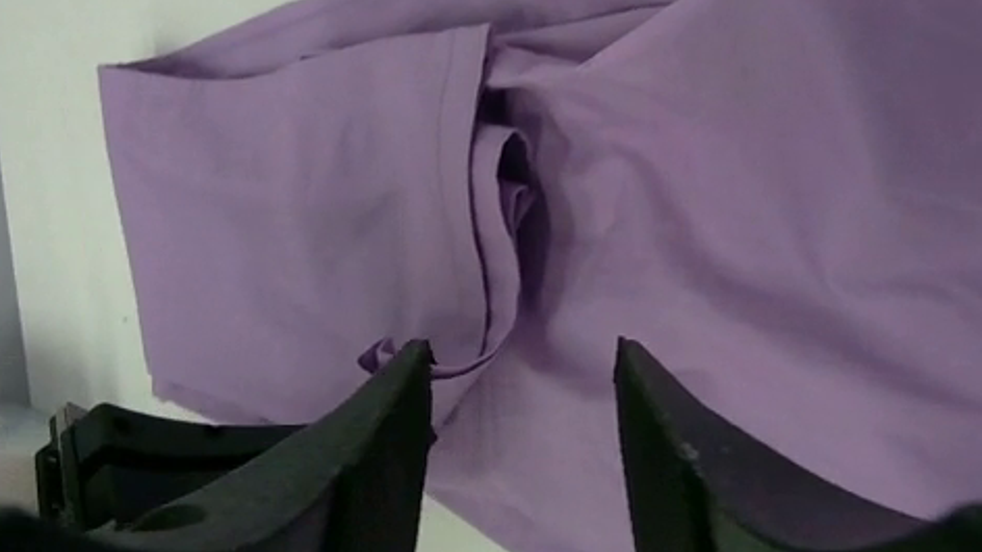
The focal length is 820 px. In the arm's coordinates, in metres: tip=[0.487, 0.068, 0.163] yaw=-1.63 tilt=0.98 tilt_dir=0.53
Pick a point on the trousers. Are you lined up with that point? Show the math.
Trousers: pixel (868, 117)
Going straight down, the gripper lands at: (811, 272)
Gap right in the image ≈ 0.016 m
Gap up in the image ≈ 0.048 m
Image right, in the arm's axes = (cos(yaw), sin(yaw)) = (cos(-1.63), sin(-1.63)) = (-0.059, -0.998)
Image up, in the arm's axes = (-sin(yaw), cos(yaw)) = (0.998, -0.059)
Move = gap right × image right + gap up × image up = 0.016 × (-0.059, -0.998) + 0.048 × (0.998, -0.059) = (0.047, -0.019) m
Goal = tip + move = (0.487, 0.068) + (0.047, -0.019) = (0.534, 0.049) m
Length of the move = √(0.047² + (-0.019)²) = 0.051 m
Lined up (within 0.02 m)? 0.051 ≥ 0.02, so no
